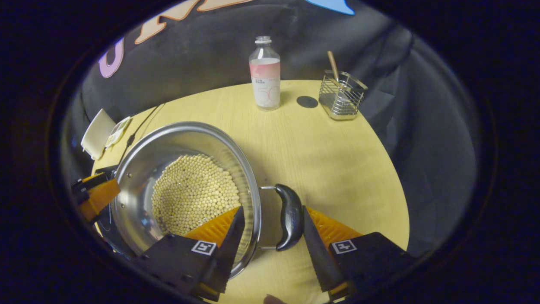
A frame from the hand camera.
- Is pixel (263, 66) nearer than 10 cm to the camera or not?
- No.
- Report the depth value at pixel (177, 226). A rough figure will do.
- Roughly 16 cm from the viewpoint.
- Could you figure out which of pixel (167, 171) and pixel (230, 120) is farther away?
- Looks like pixel (230, 120).
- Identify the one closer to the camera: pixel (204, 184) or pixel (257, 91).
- Pixel (204, 184).
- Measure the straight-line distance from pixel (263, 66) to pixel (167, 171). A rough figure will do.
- Looks like 29 cm.
